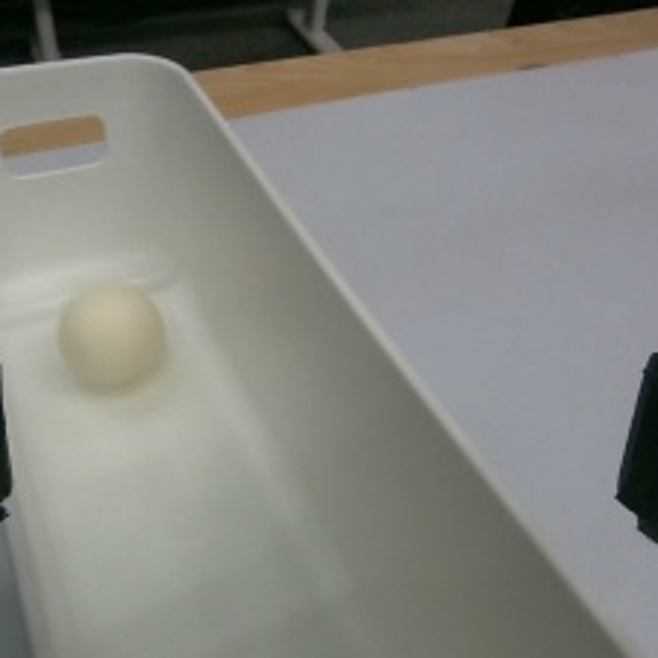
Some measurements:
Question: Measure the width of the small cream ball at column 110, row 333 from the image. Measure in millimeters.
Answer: 40

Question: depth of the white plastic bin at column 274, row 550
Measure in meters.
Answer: 0.216

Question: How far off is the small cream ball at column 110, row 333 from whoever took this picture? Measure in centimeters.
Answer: 23.7

